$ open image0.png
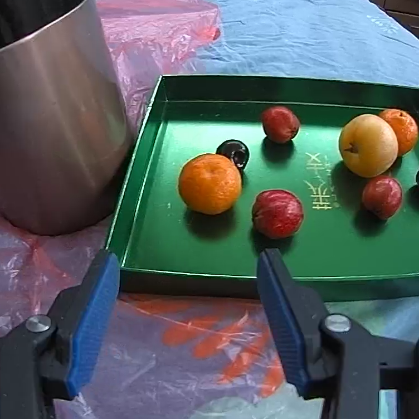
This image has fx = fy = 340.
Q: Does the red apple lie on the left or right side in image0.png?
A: Right
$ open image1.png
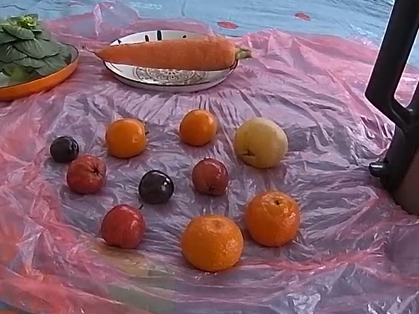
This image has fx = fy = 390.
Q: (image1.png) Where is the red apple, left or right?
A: Left
